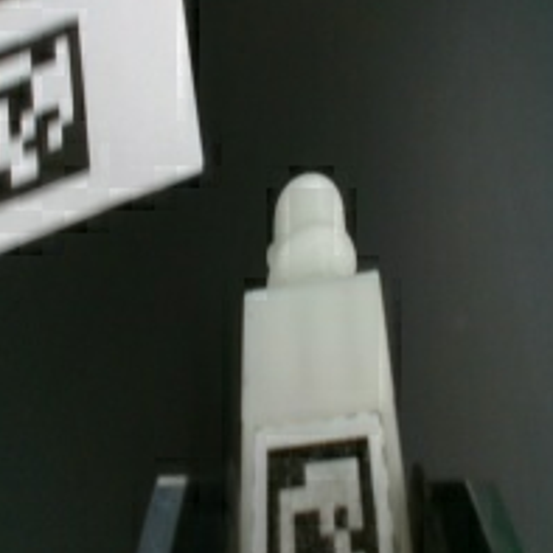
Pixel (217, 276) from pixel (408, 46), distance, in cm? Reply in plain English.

A straight line from pixel (217, 276) to pixel (408, 46) would be 10.6 centimeters long.

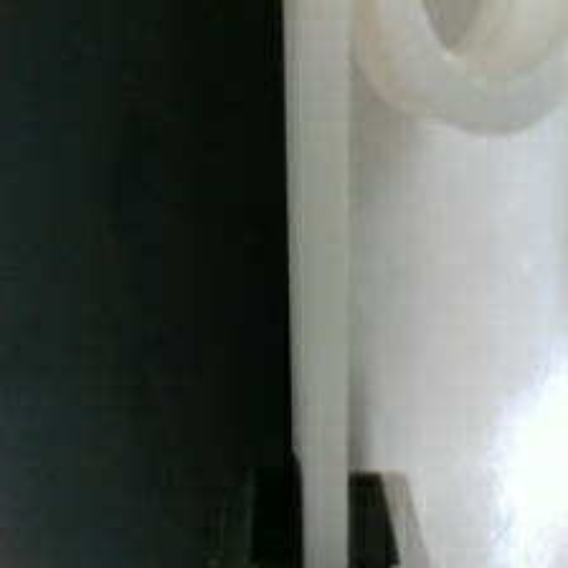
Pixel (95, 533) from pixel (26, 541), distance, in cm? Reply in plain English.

A straight line from pixel (95, 533) to pixel (26, 541) would be 1.9 centimeters long.

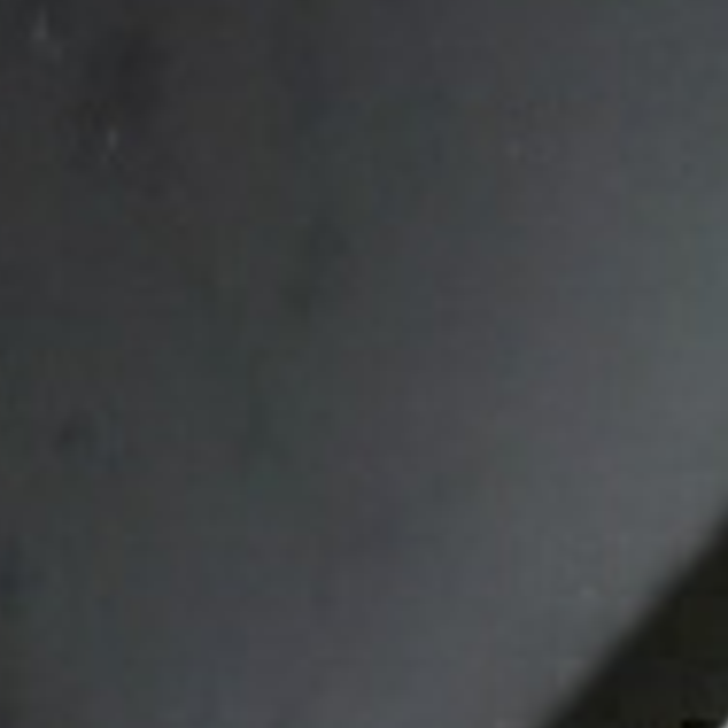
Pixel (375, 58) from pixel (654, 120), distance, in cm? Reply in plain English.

A straight line from pixel (375, 58) to pixel (654, 120) would be 4.5 centimeters long.

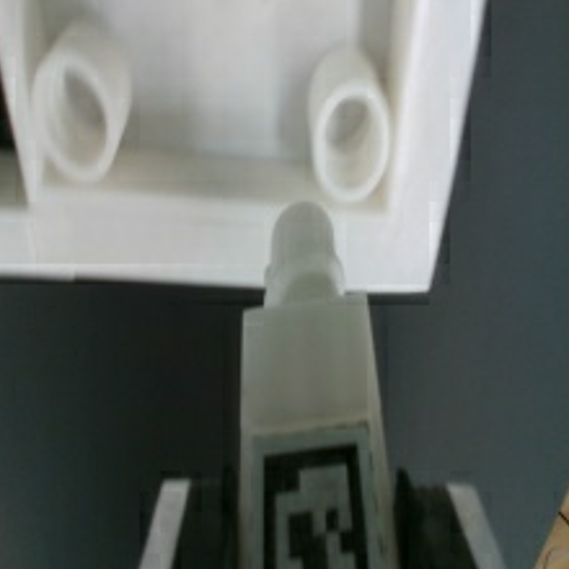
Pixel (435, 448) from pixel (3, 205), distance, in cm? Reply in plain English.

A straight line from pixel (435, 448) to pixel (3, 205) would be 26.8 centimeters long.

